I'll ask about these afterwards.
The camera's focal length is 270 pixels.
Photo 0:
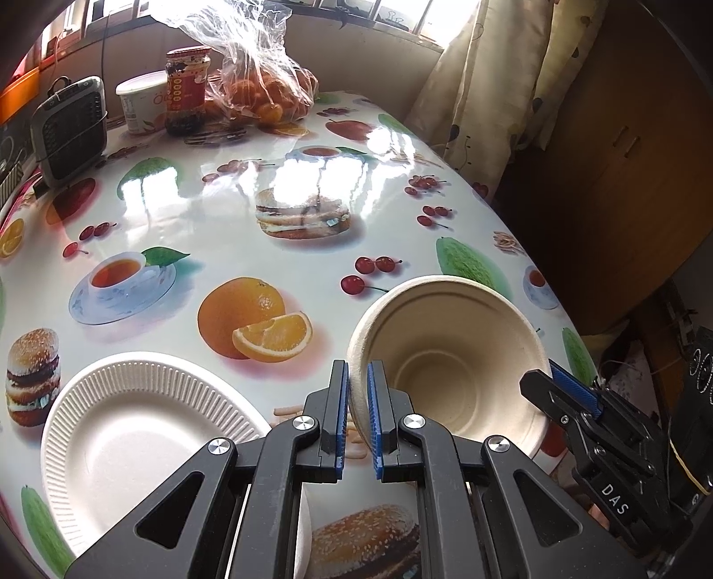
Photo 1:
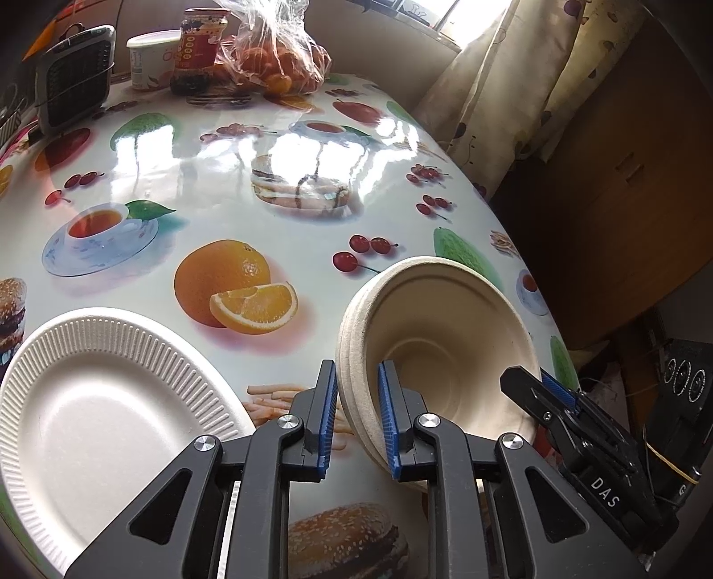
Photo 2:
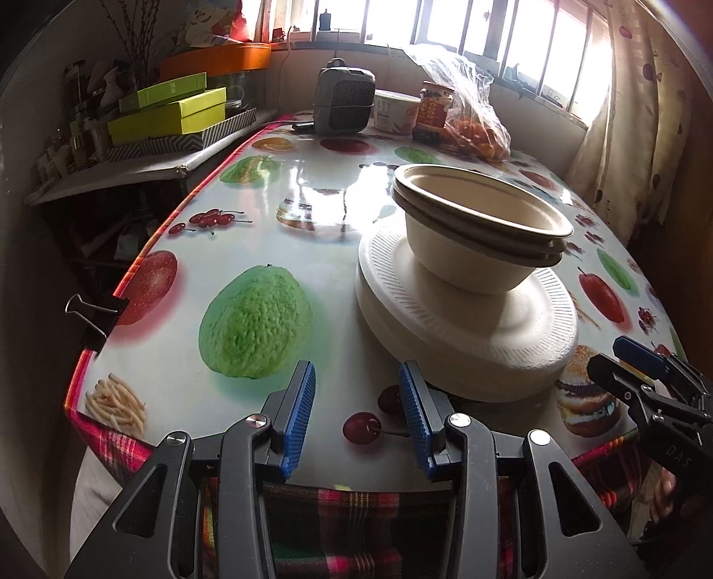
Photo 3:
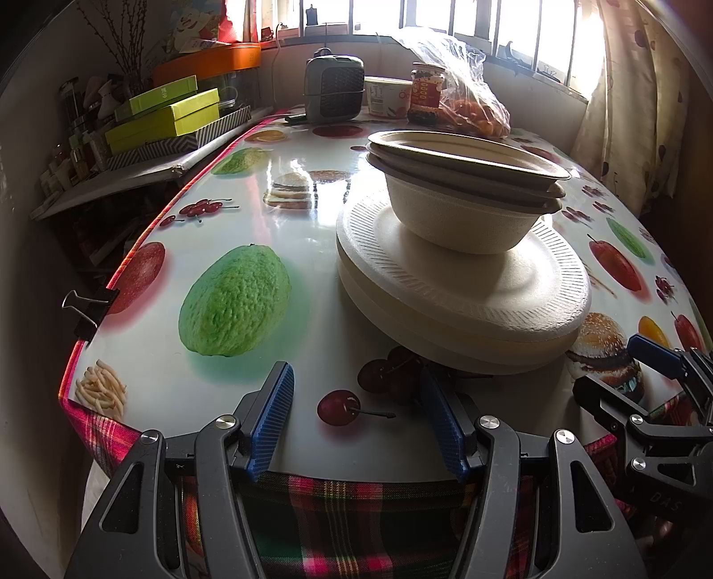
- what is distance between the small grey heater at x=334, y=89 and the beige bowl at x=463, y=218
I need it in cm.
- 40.9 centimetres
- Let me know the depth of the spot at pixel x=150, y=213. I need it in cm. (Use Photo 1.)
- 15.6 centimetres
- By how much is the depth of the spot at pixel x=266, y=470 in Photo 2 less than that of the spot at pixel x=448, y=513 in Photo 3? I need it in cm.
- 2.2 centimetres
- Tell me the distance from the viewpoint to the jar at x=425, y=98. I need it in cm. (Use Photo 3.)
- 41.0 centimetres
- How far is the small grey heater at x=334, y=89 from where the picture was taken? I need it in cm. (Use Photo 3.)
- 36.8 centimetres
